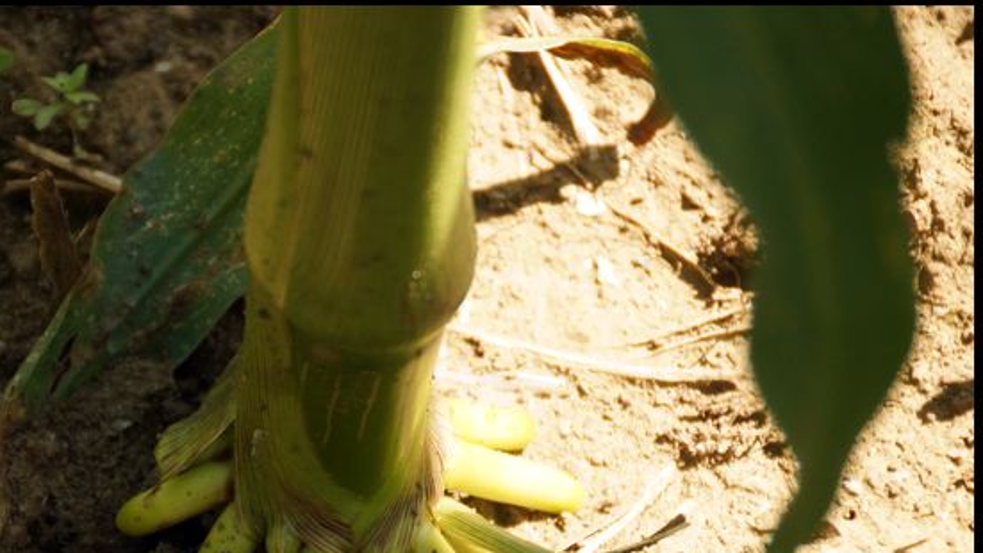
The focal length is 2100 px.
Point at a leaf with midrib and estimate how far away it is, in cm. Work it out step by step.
Position in the image: (175, 227)
Edges: (65, 395), (275, 31)
Size in pixels = √((275 - 65)² + (395 - 31)²) = 420 px
Physical size ≈ 7.2 cm
Depth = focal length × physical size / size in pixels = 2100 × 7.2 / 420 = 36.0 cm
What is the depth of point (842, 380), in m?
0.212
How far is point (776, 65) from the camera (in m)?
0.211
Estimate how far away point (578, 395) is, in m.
0.381
